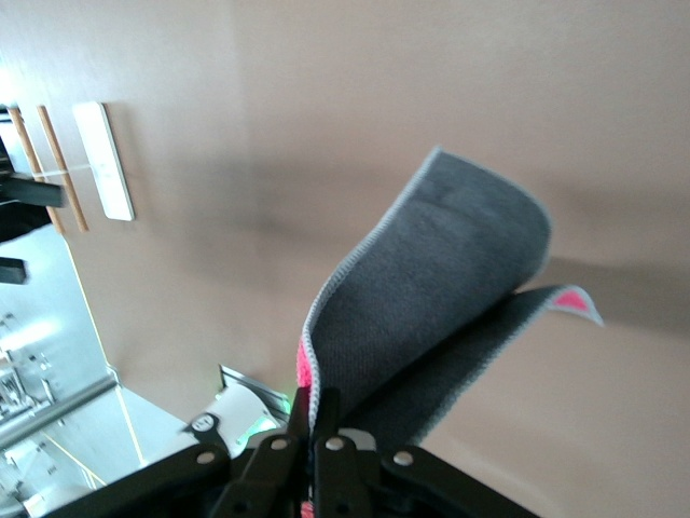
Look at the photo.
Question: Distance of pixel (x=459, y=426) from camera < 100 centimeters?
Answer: Yes.

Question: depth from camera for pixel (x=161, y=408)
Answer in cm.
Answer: Roughly 117.7 centimeters from the viewpoint.

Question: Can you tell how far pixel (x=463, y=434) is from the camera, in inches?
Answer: Somewhere near 23.6 inches.

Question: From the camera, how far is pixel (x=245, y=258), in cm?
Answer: Looks like 73.6 centimeters.

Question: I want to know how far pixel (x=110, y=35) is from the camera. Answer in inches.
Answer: 28.8 inches from the camera.

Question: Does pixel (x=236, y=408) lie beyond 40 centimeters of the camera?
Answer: Yes.

